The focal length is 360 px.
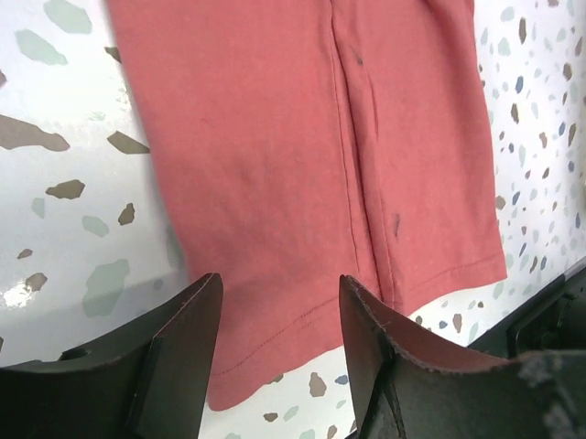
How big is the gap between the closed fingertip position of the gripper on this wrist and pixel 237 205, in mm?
56

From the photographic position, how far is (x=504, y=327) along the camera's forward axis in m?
0.356

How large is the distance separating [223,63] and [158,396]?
0.493 ft

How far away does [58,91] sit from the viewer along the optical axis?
0.140m

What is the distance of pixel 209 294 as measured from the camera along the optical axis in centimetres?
12.4

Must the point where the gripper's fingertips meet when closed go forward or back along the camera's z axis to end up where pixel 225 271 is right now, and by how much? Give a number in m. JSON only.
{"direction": "forward", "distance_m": 0.039}

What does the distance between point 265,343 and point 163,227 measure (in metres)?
0.090

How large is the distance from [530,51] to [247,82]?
290 millimetres

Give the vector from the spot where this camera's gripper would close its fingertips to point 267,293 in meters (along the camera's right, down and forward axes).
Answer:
(-0.010, 0.016, 0.055)

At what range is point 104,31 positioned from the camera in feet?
0.478

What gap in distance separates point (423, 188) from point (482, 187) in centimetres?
7.1

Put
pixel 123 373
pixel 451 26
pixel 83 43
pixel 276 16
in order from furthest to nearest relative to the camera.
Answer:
pixel 451 26 → pixel 276 16 → pixel 83 43 → pixel 123 373

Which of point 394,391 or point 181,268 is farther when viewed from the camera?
point 181,268

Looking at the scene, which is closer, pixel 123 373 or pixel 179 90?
pixel 123 373

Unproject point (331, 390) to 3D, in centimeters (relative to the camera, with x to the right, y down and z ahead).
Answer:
(2.2, 11.4, 24.1)

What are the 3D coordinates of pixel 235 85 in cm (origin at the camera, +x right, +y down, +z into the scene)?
(-3.2, -6.9, 17.8)

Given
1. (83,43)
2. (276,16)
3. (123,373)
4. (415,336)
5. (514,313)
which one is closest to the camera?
(123,373)

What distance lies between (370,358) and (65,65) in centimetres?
15.5

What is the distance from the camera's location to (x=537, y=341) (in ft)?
1.220

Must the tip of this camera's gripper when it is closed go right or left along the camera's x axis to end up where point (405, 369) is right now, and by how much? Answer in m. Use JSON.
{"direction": "right", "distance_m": 0.026}

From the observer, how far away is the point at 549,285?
403mm

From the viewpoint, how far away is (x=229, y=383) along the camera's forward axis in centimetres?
19.3

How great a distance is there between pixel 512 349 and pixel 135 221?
37.6 cm

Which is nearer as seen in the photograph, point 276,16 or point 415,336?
point 415,336

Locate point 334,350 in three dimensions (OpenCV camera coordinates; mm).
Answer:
(24, 86, 238)

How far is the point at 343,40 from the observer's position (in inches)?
8.24

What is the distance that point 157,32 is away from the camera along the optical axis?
156 millimetres
